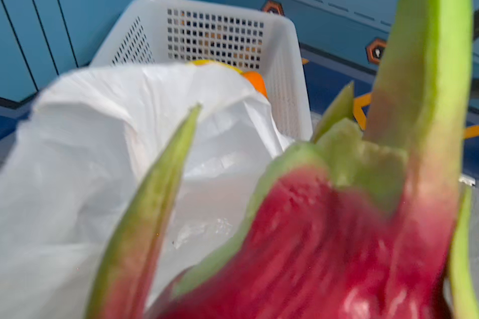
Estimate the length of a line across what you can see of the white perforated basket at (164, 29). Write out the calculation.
Real span ~ 28.9 cm
Edge pixels: (119, 17), (305, 83)
Span in the image = sqrt((305 - 119)**2 + (83 - 17)**2) = 197 px
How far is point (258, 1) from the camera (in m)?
0.598
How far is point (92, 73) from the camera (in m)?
0.125
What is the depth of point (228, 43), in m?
0.606
